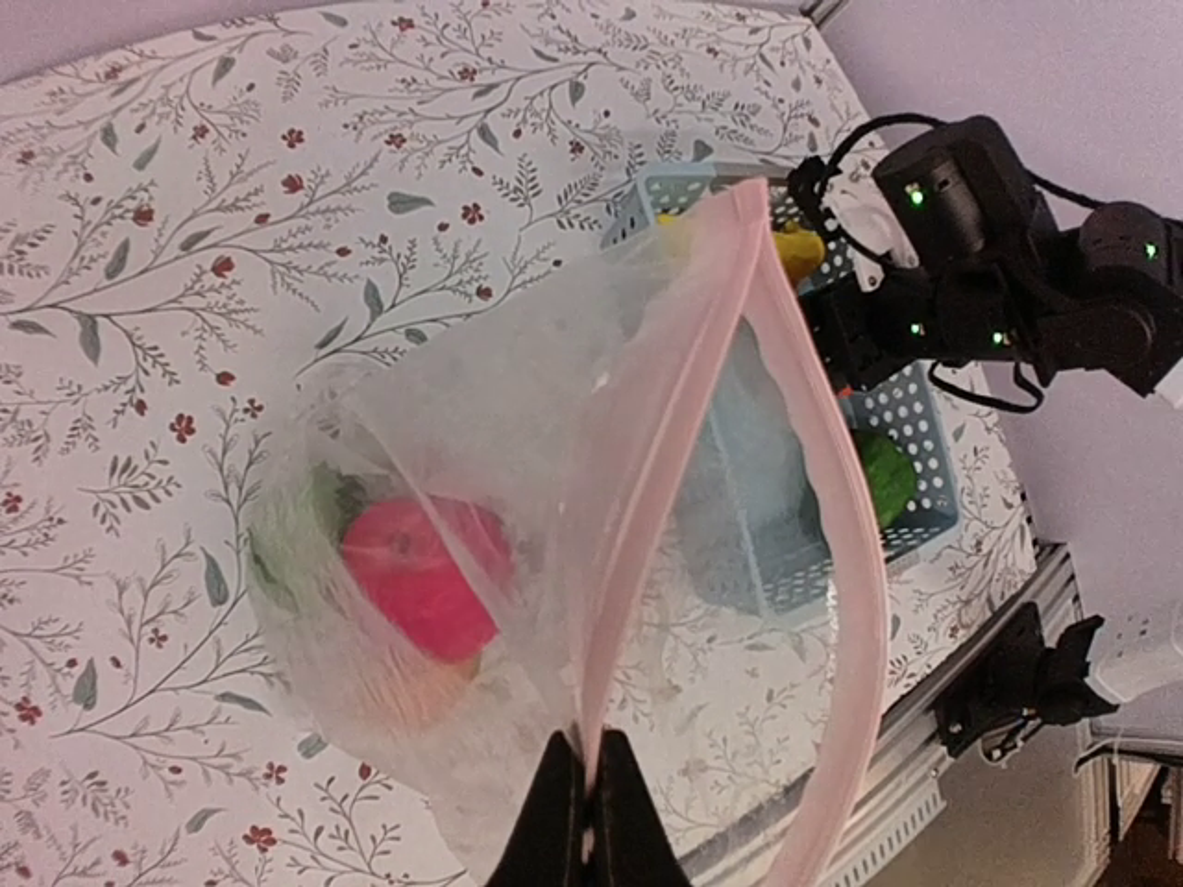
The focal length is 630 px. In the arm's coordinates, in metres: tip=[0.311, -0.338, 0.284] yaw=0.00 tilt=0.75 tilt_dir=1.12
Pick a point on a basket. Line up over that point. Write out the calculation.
Basket: at (897, 411)
Spot straight below the gripper: (429, 634)
Offset right in the image: about 0.351 m
Offset up in the image: about 0.146 m
Image right, in the arm's axes = (cos(yaw), sin(yaw)) = (cos(0.00), sin(0.00)) = (1.000, 0.000)
Image up, in the arm's axes = (-sin(yaw), cos(yaw)) = (0.000, 1.000)
Move = offset right * image right + offset up * image up = 0.351 * (1.000, 0.000) + 0.146 * (0.000, 1.000) = (0.351, 0.146) m
Goal = tip + move = (0.311, -0.338) + (0.351, 0.146) = (0.662, -0.192) m
Length of the move = sqrt(0.351^2 + 0.146^2) = 0.380 m
Already lined up (within 0.02 m)? 0.380 >= 0.02, so no
